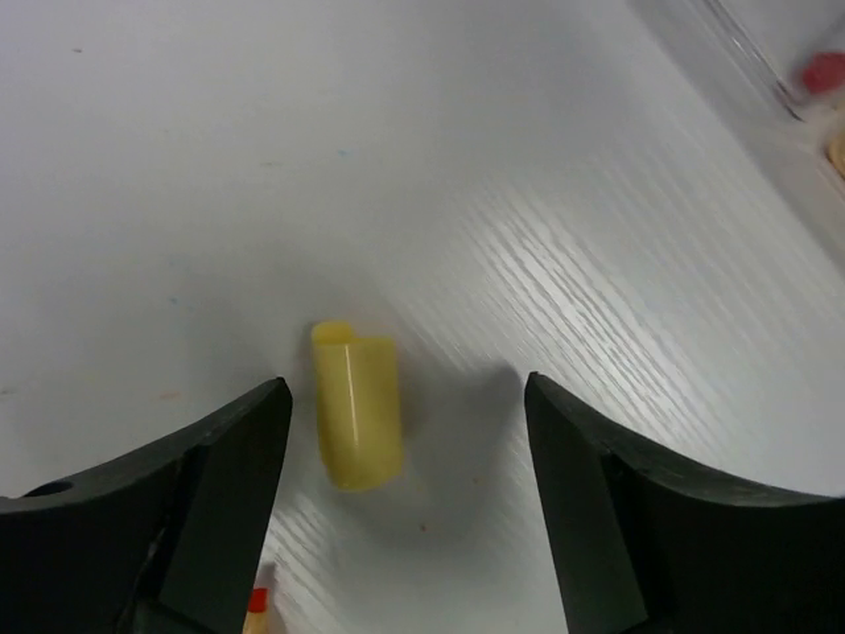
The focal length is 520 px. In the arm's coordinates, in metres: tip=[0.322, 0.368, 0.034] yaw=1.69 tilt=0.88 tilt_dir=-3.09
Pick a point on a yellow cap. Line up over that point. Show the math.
Yellow cap: pixel (359, 423)
Going straight down, the gripper lands at: (405, 385)
Error right in the picture ≈ -0.013 m
Error up in the picture ≈ -0.009 m
Picture right, in the arm's axes = (cos(yaw), sin(yaw)) = (cos(1.69), sin(1.69)) = (-0.119, 0.993)
Picture up, in the arm's axes = (-sin(yaw), cos(yaw)) = (-0.993, -0.119)
Move = error right × picture right + error up × picture up = -0.013 × (-0.119, 0.993) + (-0.009) × (-0.993, -0.119) = (0.010, -0.012) m
New position = tip + move = (0.322, 0.368) + (0.010, -0.012) = (0.332, 0.356) m
Distance to move = √(0.010² + (-0.012)²) = 0.016 m
Lined up already (within 0.02 m)? 0.016 < 0.02, so yes
